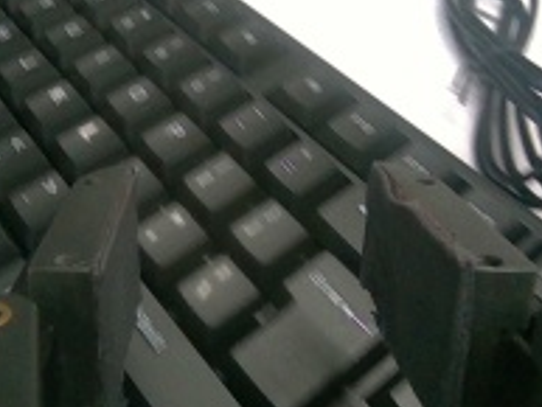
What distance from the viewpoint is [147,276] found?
14.1cm

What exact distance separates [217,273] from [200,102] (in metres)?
0.054

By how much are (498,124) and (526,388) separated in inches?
5.39

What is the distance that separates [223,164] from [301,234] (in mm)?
28

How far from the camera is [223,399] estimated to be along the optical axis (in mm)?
123

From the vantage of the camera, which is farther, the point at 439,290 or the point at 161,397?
the point at 161,397

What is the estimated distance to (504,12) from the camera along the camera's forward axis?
0.753 feet

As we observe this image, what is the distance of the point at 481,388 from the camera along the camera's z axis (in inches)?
3.05

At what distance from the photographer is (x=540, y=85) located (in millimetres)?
187

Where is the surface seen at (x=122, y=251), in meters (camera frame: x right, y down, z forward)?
(-0.021, 0.007, 0.083)

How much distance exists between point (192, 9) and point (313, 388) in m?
0.125

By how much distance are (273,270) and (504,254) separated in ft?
0.235

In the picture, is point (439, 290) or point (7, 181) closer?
point (439, 290)

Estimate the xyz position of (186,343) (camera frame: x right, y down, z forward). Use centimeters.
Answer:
(-1.8, 3.0, 13.0)

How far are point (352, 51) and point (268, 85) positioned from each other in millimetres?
54

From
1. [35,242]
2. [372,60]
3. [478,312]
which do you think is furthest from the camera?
[372,60]

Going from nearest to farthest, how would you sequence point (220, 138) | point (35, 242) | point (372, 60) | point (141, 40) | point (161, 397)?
point (161, 397)
point (35, 242)
point (220, 138)
point (141, 40)
point (372, 60)

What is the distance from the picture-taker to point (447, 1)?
23.2 centimetres

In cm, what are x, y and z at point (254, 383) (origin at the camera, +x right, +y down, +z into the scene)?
(-0.4, 3.6, 12.5)

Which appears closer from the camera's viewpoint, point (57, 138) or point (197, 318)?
point (197, 318)

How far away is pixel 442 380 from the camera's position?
0.079 m

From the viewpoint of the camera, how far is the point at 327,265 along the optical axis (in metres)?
0.141

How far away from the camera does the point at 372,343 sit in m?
0.132
